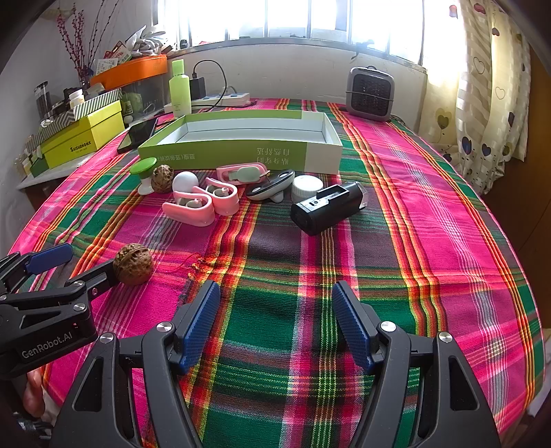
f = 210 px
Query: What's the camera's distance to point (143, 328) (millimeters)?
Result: I'd estimate 101mm.
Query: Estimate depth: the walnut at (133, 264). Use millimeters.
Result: About 115mm from the camera.
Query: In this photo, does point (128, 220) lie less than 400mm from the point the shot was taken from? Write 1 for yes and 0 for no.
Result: 1
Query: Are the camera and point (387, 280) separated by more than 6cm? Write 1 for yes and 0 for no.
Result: 1
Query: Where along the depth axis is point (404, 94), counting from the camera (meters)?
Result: About 0.527m from the camera.
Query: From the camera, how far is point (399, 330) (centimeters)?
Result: About 6.7cm.
